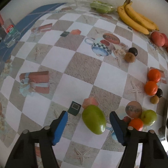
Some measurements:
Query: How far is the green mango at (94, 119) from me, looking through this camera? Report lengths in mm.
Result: 114mm
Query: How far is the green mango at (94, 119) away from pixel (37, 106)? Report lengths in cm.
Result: 12.1cm
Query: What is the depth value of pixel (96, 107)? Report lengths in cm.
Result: 12.5cm
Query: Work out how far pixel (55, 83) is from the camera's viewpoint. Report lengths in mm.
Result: 159mm
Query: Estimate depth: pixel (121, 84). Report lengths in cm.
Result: 16.2cm
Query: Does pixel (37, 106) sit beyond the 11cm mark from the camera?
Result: yes
